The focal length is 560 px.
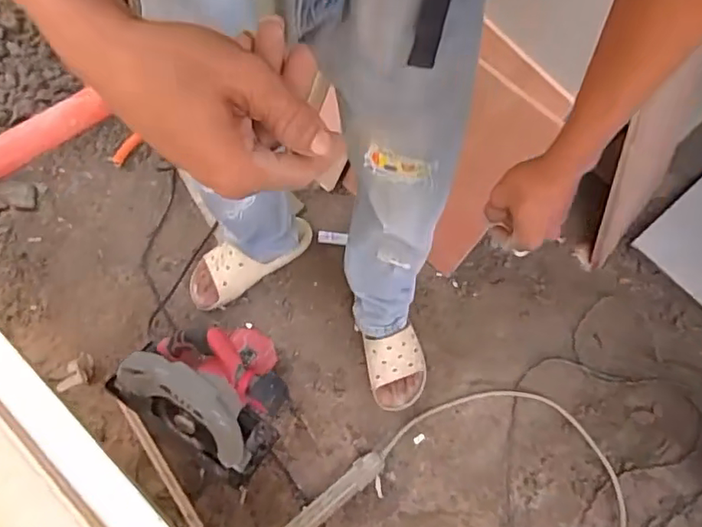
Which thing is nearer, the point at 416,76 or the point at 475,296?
the point at 416,76

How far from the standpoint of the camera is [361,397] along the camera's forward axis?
3.465ft

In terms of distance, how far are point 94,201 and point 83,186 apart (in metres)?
0.04

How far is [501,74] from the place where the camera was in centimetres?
91.6

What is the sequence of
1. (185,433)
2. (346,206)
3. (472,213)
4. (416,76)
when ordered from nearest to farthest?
1. (416,76)
2. (185,433)
3. (472,213)
4. (346,206)

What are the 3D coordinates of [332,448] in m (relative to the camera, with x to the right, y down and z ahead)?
(-0.033, 0.336, 1.021)

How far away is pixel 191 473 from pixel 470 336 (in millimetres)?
569

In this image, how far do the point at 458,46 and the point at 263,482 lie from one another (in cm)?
79.6

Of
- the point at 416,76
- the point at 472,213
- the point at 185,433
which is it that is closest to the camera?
the point at 416,76

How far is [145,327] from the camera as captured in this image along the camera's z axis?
106.3 centimetres

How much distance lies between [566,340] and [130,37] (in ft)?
3.36

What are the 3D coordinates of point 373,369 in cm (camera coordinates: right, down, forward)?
(4.1, 19.1, 101.2)

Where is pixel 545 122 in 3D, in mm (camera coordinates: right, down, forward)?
(319, -230, 921)

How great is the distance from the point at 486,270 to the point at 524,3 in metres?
0.51

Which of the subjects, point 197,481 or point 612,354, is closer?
point 197,481

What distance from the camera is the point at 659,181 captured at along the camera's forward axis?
1225 millimetres

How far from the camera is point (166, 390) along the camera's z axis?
869mm

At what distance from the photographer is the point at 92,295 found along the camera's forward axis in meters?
1.09

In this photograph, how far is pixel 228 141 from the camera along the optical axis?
265 mm

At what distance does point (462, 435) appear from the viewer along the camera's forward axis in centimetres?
101.9

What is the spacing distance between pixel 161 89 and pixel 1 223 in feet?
3.46

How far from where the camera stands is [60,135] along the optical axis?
119.5 cm

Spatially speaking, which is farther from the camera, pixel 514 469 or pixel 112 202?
pixel 112 202
